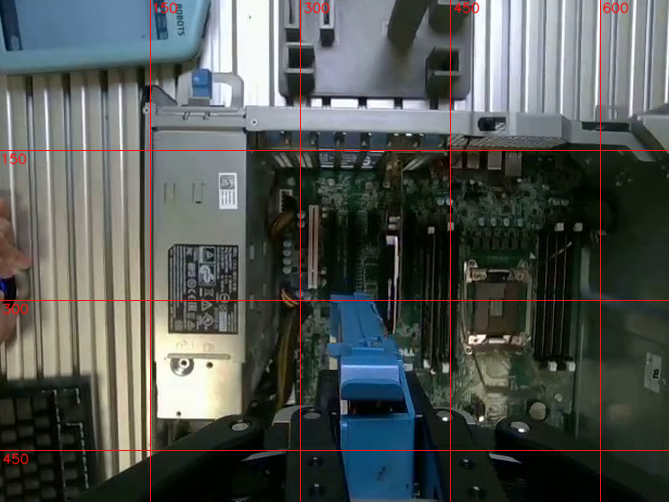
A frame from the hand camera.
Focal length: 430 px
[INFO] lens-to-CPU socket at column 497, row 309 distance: 46 centimeters
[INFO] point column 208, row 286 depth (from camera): 30 centimeters
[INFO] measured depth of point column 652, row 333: 35 centimeters
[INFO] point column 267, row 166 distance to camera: 38 centimeters
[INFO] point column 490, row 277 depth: 46 centimeters
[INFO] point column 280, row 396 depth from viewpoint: 38 centimeters
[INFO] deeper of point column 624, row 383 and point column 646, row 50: Point column 646, row 50
